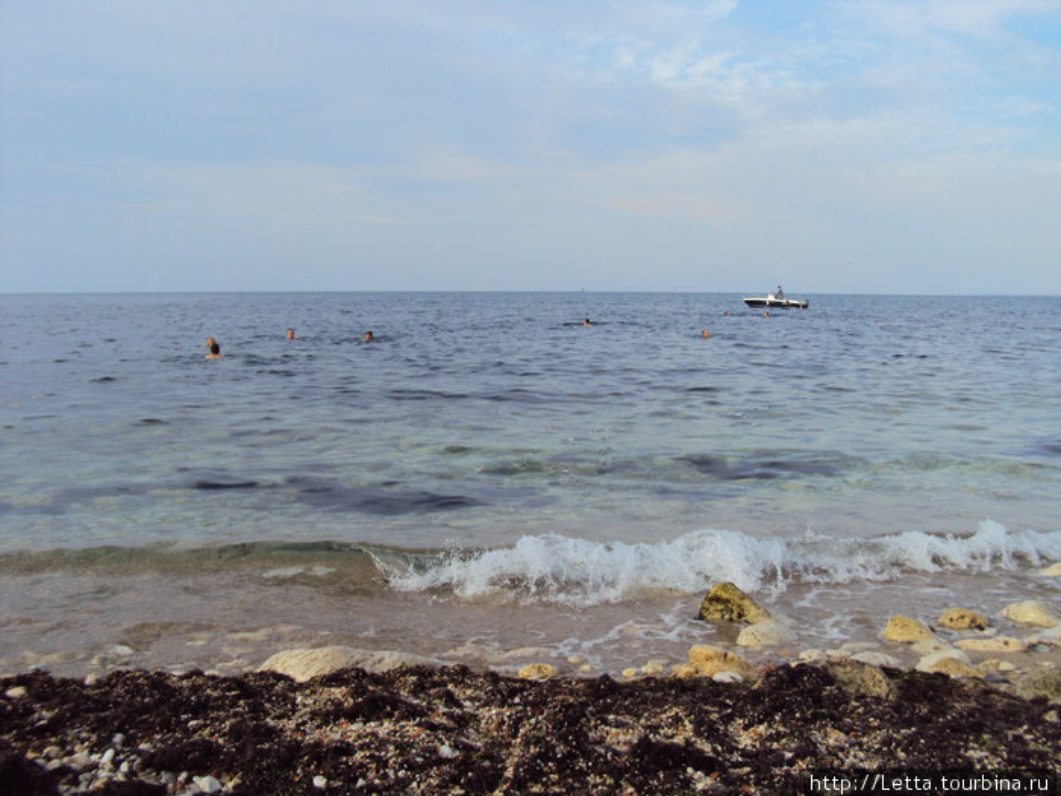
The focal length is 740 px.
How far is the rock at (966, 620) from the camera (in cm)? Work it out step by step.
Edges: (937, 620), (988, 619)
Physical span: about 41.6 cm
Span in the image = sqrt((988 - 937)^2 + (620 - 619)^2) = 51 px
Depth = focal length * physical span / span in the image = 740 * 41.6 / 51 = 603.6 cm
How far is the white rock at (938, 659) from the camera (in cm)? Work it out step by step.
Edges: (915, 667), (967, 656)
Physical span: about 36.3 cm
Span in the image = sqrt((967 - 915)^2 + (667 - 656)^2) = 53 px
Depth = focal length * physical span / span in the image = 740 * 36.3 / 53 = 506.8 cm
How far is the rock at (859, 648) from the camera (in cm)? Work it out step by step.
Edges: (840, 650), (879, 644)
Physical span: about 29.6 cm
Span in the image = sqrt((879 - 840)^2 + (650 - 644)^2) = 39 px
Depth = focal length * physical span / span in the image = 740 * 29.6 / 39 = 561.6 cm
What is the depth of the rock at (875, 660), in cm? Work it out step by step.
Edges: (852, 654), (900, 666)
Physical span: about 35.6 cm
Span in the image = sqrt((900 - 852)^2 + (666 - 654)^2) = 49 px
Depth = focal length * physical span / span in the image = 740 * 35.6 / 49 = 537.6 cm
